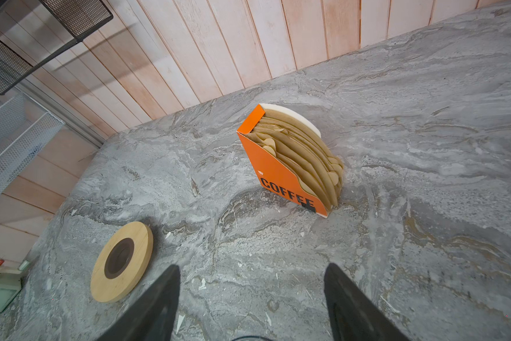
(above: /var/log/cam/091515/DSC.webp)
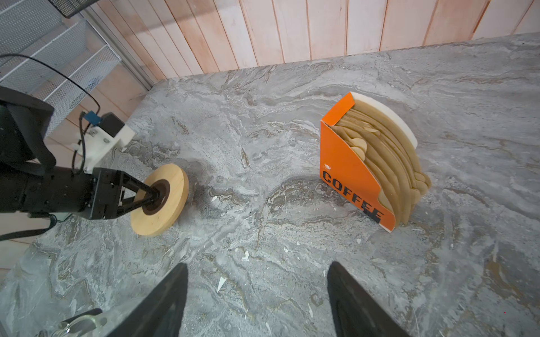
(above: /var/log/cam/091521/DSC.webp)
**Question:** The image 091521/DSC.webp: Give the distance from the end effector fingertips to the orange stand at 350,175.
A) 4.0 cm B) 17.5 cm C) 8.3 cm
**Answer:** B

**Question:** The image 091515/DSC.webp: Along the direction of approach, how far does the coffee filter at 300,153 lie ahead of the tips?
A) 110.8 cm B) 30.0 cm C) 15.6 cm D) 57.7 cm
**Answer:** C

